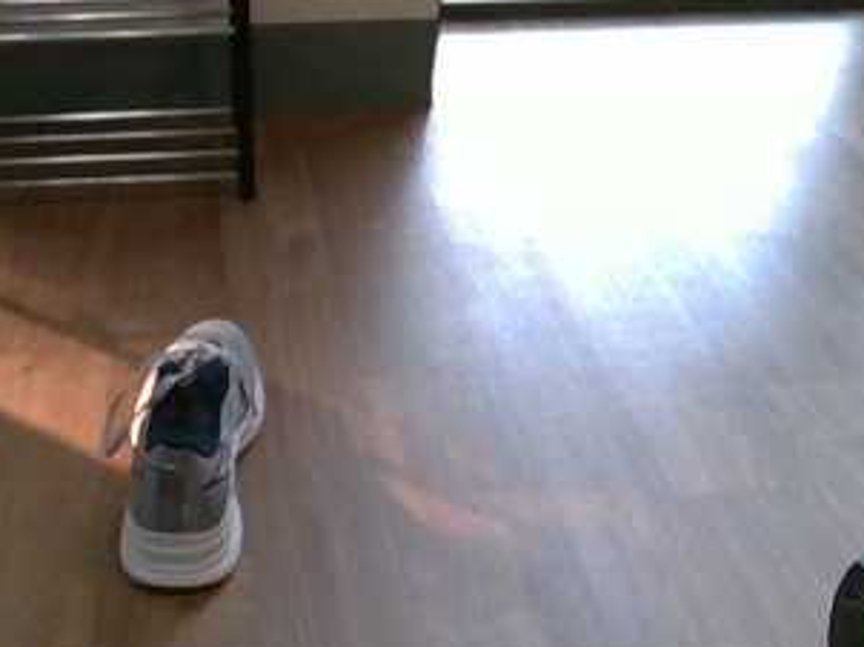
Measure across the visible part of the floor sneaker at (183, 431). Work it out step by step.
Actual size: about 18.9 cm
Edges: (156, 586), (203, 321)
Apparent size = sqrt((203 - 156)^2 + (586 - 321)^2) = 269 px
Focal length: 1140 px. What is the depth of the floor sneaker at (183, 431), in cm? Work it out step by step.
Distance from the camera = focal length * actual size / apparent size = 1140 * 18.9 / 269 = 80.1 cm
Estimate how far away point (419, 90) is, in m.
1.435
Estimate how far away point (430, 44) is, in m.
1.410
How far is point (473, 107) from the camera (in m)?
1.530
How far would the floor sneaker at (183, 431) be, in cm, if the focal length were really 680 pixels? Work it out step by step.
Distance from the camera = focal length * actual size / apparent size = 680 * 18.9 / 269 = 47.8 cm
